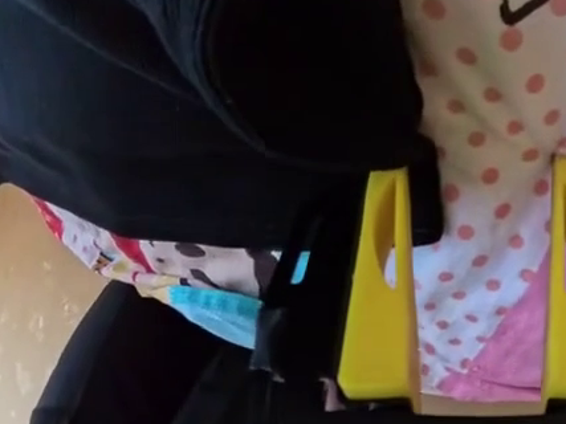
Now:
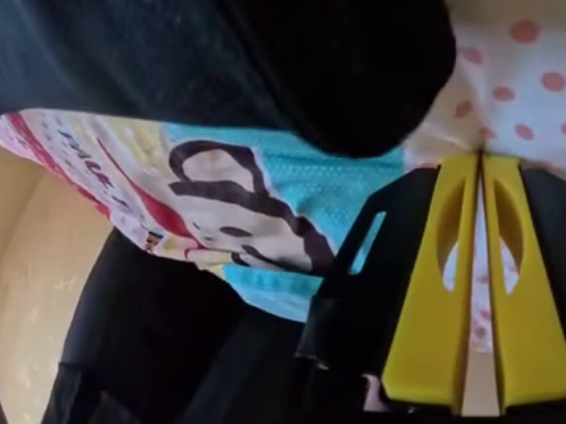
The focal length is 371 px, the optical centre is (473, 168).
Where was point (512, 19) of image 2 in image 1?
[456, 44]
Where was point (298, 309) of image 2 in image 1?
[244, 330]
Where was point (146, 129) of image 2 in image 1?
hidden
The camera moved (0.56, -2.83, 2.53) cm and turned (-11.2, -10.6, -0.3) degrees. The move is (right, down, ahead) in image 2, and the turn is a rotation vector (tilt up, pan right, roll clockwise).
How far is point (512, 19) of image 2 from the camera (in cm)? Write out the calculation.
In image 1: (456, 44)
Lens distortion: too large to triangulate
Depth ≈ 7.8 cm
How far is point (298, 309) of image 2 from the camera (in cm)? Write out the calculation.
In image 1: (244, 330)
Lens distortion: too large to triangulate
Depth ≈ 19.6 cm
